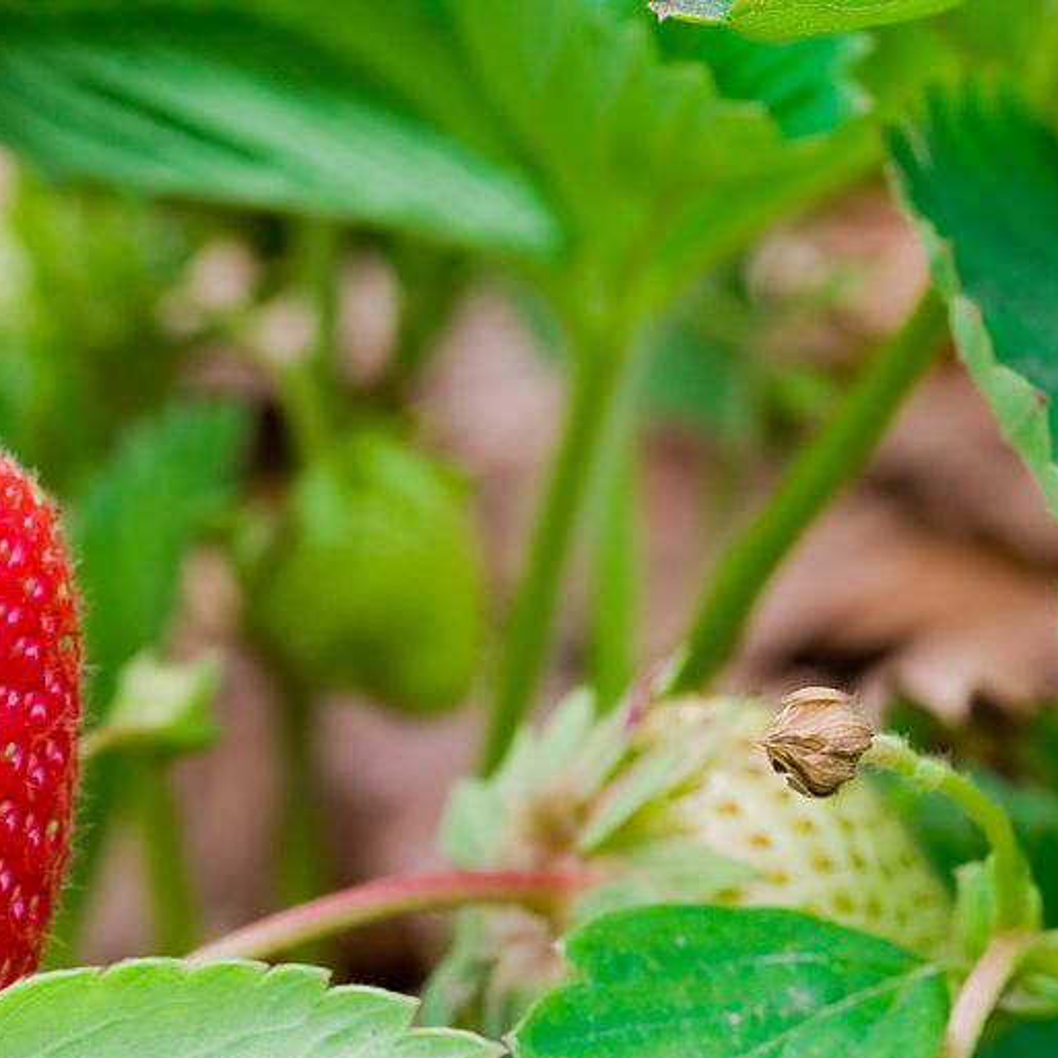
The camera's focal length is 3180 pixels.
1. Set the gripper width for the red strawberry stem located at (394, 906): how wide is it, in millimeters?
It measures about 2 mm.
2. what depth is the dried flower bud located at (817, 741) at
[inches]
The dried flower bud located at (817, 741) sits about 6.0 in away.
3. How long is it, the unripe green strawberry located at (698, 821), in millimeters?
28 mm, roughly.
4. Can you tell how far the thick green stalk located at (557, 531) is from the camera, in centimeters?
I'd estimate 24.2 cm.
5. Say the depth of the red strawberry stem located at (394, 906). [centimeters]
The depth is 18.0 cm.
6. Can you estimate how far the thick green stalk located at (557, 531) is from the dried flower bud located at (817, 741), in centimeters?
approx 9.0 cm
